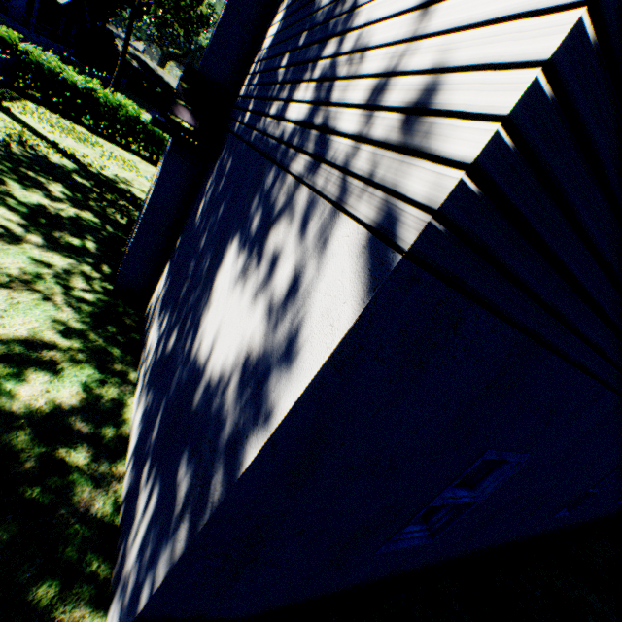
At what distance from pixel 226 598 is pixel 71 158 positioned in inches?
510

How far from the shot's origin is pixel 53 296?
16.1ft

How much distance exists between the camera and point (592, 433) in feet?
11.6

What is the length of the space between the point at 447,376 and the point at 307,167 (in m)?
1.55

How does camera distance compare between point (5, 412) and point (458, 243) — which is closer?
point (458, 243)

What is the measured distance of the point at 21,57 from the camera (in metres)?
13.6

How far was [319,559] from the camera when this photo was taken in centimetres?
265

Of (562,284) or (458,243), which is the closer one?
(458,243)

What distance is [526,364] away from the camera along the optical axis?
78.2 inches

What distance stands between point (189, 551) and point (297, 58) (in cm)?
401

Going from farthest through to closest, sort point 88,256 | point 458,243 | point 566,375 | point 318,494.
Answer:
point 88,256 > point 566,375 > point 318,494 > point 458,243

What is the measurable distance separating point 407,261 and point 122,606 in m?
3.12

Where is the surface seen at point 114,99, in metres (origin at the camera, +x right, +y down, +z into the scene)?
(-9.44, -10.14, 14.91)

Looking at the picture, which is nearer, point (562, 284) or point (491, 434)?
point (562, 284)

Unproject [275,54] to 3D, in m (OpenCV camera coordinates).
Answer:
(-0.43, -3.10, 3.76)

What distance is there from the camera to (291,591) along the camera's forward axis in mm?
2871

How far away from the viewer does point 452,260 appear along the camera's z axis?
4.08ft

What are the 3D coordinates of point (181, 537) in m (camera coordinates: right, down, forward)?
(-0.78, 1.36, 1.87)

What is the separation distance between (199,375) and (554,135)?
248 centimetres

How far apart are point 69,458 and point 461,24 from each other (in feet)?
14.9

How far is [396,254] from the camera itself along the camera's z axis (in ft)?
3.85

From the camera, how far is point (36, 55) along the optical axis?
44.0 feet

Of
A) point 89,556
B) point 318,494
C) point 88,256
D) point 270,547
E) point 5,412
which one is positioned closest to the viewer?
point 318,494
